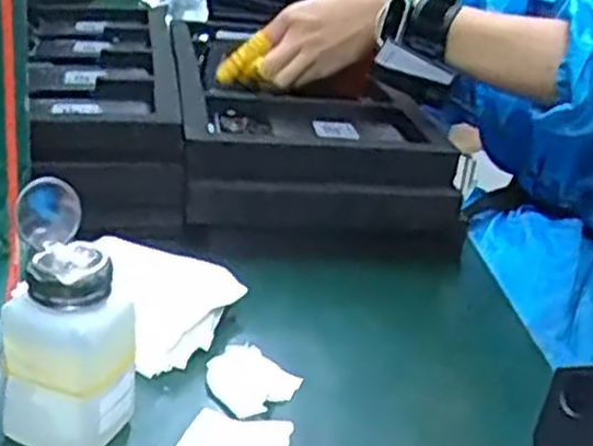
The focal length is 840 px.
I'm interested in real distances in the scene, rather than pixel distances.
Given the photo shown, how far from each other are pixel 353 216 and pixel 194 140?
0.134 m

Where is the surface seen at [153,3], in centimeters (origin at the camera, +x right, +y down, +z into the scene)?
(-17.8, -27.2, 105.4)

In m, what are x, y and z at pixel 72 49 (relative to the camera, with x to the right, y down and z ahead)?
(-0.226, -0.174, 0.853)

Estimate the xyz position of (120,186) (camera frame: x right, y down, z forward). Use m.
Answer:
(-0.132, -0.027, 0.633)

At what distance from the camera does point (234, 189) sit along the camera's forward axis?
632 mm

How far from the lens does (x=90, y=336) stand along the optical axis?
395 mm

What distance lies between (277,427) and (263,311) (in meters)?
0.136

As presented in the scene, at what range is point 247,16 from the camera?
1.474 m

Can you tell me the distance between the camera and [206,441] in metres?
0.435

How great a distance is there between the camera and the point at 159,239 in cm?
64.6

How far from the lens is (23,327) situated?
400 mm

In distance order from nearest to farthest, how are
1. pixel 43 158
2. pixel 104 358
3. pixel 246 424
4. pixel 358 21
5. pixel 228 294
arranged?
pixel 104 358 → pixel 246 424 → pixel 228 294 → pixel 43 158 → pixel 358 21

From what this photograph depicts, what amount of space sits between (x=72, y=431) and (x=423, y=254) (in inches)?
13.19

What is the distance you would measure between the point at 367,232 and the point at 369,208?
0.019 metres

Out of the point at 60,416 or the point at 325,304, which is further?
the point at 325,304

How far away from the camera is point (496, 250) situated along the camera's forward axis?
0.916 metres

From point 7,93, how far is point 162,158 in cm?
17.3

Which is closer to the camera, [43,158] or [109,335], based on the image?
[109,335]

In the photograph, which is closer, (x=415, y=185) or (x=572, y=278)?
(x=415, y=185)

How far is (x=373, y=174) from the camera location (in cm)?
64.0

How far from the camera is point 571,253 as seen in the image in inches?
35.55

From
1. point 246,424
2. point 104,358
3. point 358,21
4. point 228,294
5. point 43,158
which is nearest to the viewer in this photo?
point 104,358

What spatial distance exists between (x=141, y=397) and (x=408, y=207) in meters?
0.269
